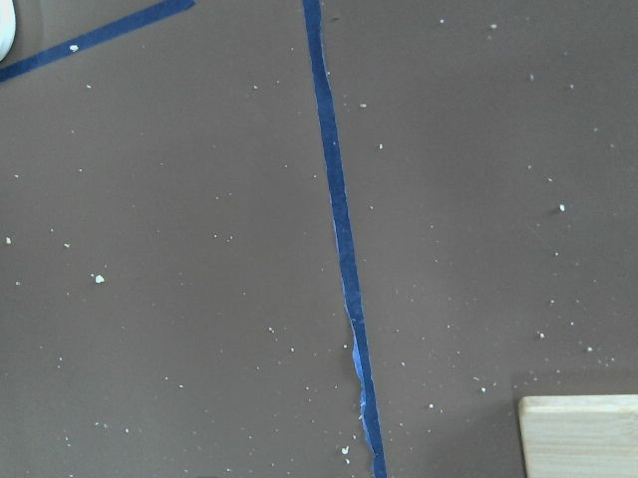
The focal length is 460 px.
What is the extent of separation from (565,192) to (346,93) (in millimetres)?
119

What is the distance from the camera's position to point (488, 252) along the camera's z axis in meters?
0.23

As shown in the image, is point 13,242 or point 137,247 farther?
point 13,242

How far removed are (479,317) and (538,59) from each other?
0.12 metres

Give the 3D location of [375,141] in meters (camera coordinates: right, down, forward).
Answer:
(0.029, -0.050, 0.242)

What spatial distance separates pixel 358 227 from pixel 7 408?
34.9cm

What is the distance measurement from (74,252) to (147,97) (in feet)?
0.42

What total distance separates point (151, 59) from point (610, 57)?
0.25 meters

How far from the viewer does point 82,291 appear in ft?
1.10

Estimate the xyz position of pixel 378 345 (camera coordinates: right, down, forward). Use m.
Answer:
(0.032, 0.060, 0.256)

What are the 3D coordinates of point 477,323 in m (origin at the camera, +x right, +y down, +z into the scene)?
(0.080, 0.044, 0.234)

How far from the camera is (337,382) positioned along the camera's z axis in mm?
268

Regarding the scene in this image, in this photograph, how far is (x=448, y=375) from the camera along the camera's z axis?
0.24 meters

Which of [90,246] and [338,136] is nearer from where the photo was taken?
[338,136]

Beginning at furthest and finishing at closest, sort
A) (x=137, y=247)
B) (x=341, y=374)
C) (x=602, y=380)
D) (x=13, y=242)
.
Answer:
(x=13, y=242) > (x=137, y=247) > (x=341, y=374) > (x=602, y=380)

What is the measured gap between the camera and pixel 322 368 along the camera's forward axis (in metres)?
0.27

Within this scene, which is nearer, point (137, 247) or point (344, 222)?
point (344, 222)

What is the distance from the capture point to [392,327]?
25.2 cm

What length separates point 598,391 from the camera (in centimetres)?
21.7

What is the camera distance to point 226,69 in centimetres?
27.0

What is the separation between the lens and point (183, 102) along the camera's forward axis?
28.4cm

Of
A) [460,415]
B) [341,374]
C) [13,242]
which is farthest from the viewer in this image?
[13,242]

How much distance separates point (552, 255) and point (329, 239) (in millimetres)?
113
